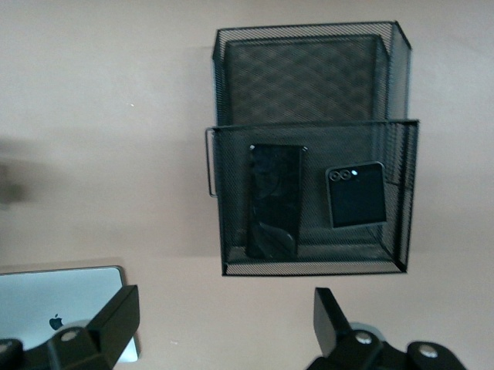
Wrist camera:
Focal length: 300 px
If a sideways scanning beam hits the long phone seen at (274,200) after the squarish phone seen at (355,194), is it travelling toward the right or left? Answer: left
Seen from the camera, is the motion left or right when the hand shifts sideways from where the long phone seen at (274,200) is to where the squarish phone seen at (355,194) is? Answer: right
